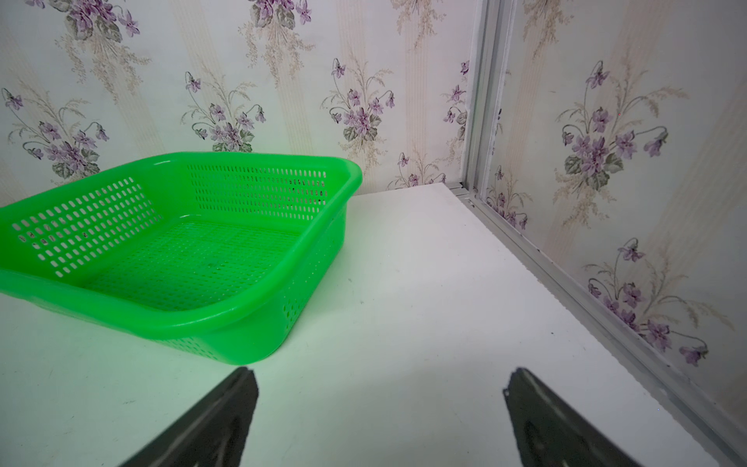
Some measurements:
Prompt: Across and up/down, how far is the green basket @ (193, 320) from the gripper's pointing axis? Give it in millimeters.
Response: 106 millimeters left / 22 millimeters down

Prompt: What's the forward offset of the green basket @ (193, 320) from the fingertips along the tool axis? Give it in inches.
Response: roughly 2.0 inches

